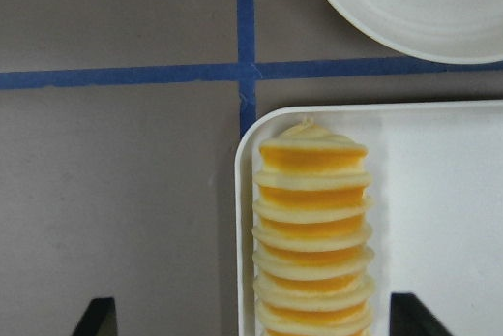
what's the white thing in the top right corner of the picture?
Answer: a white plate or dish
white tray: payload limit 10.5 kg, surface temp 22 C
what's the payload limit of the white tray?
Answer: The white tray's payload limit is 10.5 kg.
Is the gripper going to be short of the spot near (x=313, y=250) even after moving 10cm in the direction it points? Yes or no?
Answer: no
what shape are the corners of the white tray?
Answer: rounded
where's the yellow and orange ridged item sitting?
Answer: It's on the white tray, along its left side.
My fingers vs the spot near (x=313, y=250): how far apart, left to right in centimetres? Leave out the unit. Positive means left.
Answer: -3.9
